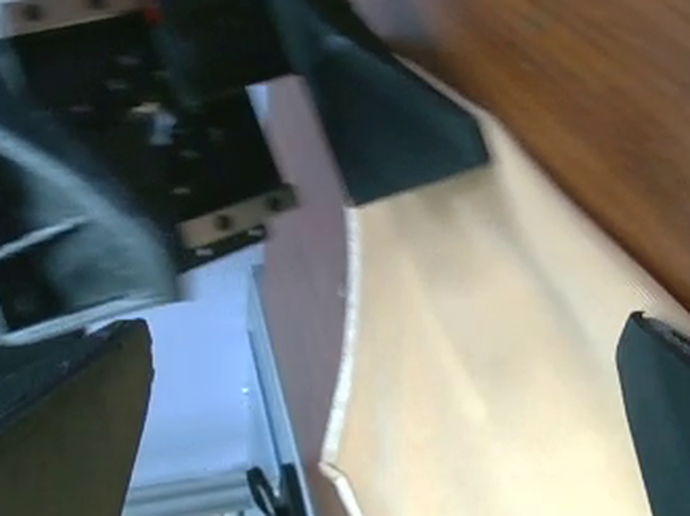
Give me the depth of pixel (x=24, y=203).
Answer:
About 8.7 inches from the camera.
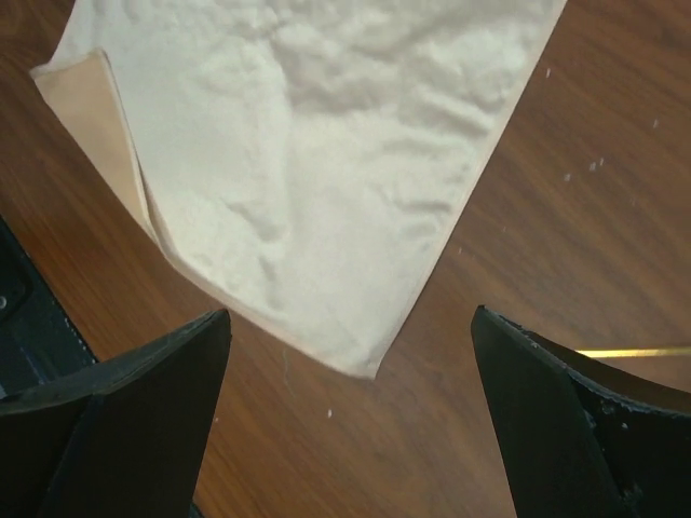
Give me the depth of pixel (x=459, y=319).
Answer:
About 13.3 inches from the camera.
